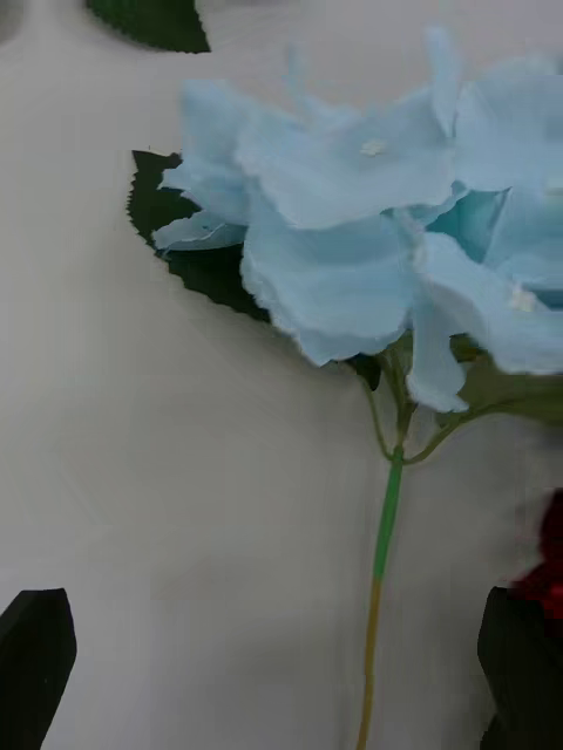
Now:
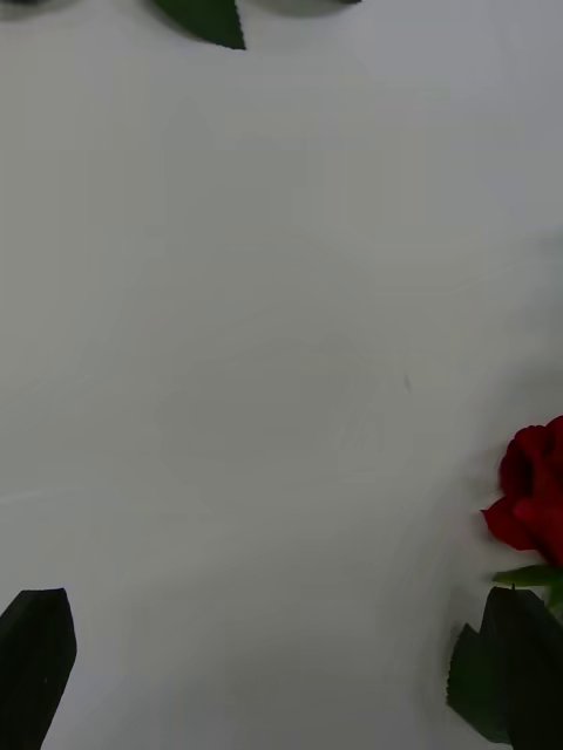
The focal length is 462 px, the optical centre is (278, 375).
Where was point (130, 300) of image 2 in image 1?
[95, 365]
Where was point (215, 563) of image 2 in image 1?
[202, 644]
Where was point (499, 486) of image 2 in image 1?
[541, 549]
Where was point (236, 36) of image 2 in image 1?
[198, 37]
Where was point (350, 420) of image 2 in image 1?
[351, 481]
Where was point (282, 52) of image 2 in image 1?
[253, 48]
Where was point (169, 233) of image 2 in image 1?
[132, 285]
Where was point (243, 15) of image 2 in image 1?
[204, 11]
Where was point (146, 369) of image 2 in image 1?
[116, 440]
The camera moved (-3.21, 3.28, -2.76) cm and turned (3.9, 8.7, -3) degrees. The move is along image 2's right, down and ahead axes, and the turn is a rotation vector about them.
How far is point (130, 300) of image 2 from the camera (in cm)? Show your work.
In image 1: (95, 365)
Lens distortion: small
Corrected for the turn = (95, 365) rotated by (-3.9, -8.7, 3) degrees = (8, 385)
Disparity in x = 8 - 130 = -122 px
Pixels from centre = 8 - 278 = -270 px
Depth = (focal length · move right - pixels from centre · move ahead) / disparity = (462 · (-3.21) - (-270) · (-2.76)) / (-122) = (-1483.02 - 745.2) / (-122) = -2228.22 / (-122) = 18.3 cm
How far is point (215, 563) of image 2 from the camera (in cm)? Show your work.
In image 1: (202, 644)
Lens distortion: small
Corrected for the turn = (202, 644) rotated by (-3.9, -8.7, 3) degrees = (106, 694)
Disparity in y = 694 - 563 = 131 px
Pixels from centre = 694 - 375 = 319 px
Depth = (focal length · move down - pixels from centre · move ahead) / disparity = (462 · 3.28 - 319 · (-2.76)) / 131 = (1515.36 - (-880.44)) / 131 = 2395.8 / 131 = 18.3 cm
